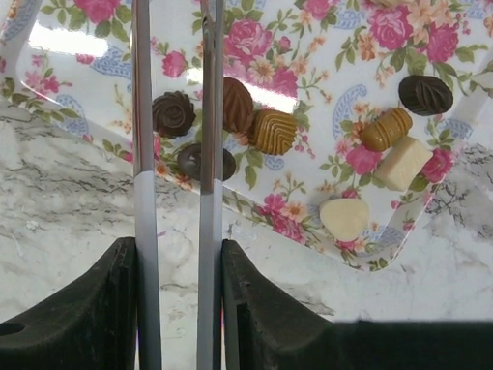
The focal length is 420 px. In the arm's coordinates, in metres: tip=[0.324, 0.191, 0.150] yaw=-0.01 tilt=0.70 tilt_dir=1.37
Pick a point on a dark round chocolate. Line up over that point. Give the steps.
Dark round chocolate: at (424, 94)
Spot straight below the gripper: (157, 185)
Gap right in the image ~ 0.176 m
Gap up in the image ~ 0.058 m
Image right, in the arm's axes = (cos(yaw), sin(yaw)) = (cos(-0.01), sin(-0.01)) = (1.000, -0.010)
Image up, in the arm's axes = (-sin(yaw), cos(yaw)) = (0.010, 1.000)
Move = gap right * image right + gap up * image up = 0.176 * (1.000, -0.010) + 0.058 * (0.010, 1.000) = (0.177, 0.056) m
New position = tip + move = (0.324, 0.191) + (0.177, 0.056) = (0.501, 0.247) m
Length of the move = sqrt(0.177**2 + 0.056**2) = 0.186 m
Lined up before the move (within 0.02 m)? 0.186 >= 0.02, so no
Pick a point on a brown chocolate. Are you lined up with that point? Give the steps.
Brown chocolate: at (385, 131)
Spot straight below the gripper: (157, 185)
Gap right in the image ~ 0.151 m
Gap up in the image ~ 0.034 m
Image right, in the arm's axes = (cos(yaw), sin(yaw)) = (cos(-0.01), sin(-0.01)) = (1.000, -0.010)
Image up, in the arm's axes = (-sin(yaw), cos(yaw)) = (0.010, 1.000)
Move = gap right * image right + gap up * image up = 0.151 * (1.000, -0.010) + 0.034 * (0.010, 1.000) = (0.151, 0.032) m
New position = tip + move = (0.324, 0.191) + (0.151, 0.032) = (0.475, 0.223) m
Length of the move = sqrt(0.151**2 + 0.032**2) = 0.154 m
Lined up (within 0.02 m)? 0.154 >= 0.02, so no
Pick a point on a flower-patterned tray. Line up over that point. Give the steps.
Flower-patterned tray: at (322, 50)
Spot straight below the gripper: (157, 185)
Gap right in the image ~ 0.109 m
Gap up in the image ~ 0.086 m
Image right, in the arm's axes = (cos(yaw), sin(yaw)) = (cos(-0.01), sin(-0.01)) = (1.000, -0.010)
Image up, in the arm's axes = (-sin(yaw), cos(yaw)) = (0.010, 1.000)
Move = gap right * image right + gap up * image up = 0.109 * (1.000, -0.010) + 0.086 * (0.010, 1.000) = (0.110, 0.085) m
New position = tip + move = (0.324, 0.191) + (0.110, 0.085) = (0.434, 0.276) m
Length of the move = sqrt(0.110**2 + 0.085**2) = 0.139 m
Lined up before the move (within 0.02 m)? 0.139 >= 0.02, so no
